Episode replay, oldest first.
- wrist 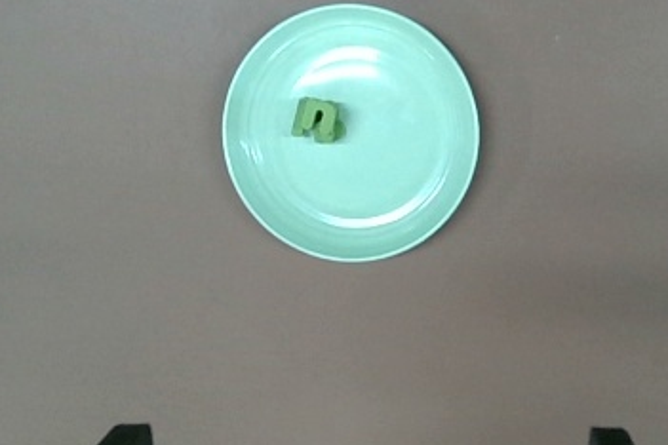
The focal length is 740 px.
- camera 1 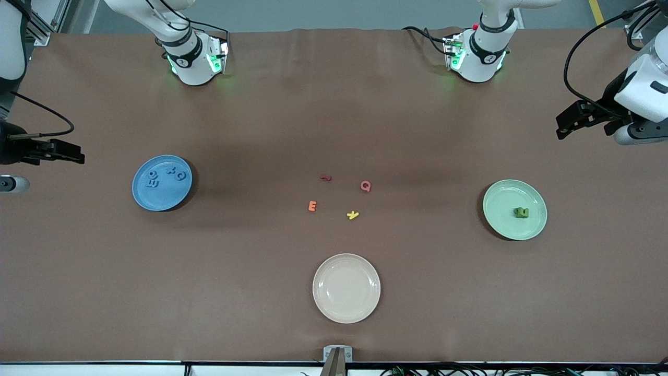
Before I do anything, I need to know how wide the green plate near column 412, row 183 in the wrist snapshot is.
Looks like 20.0 centimetres.
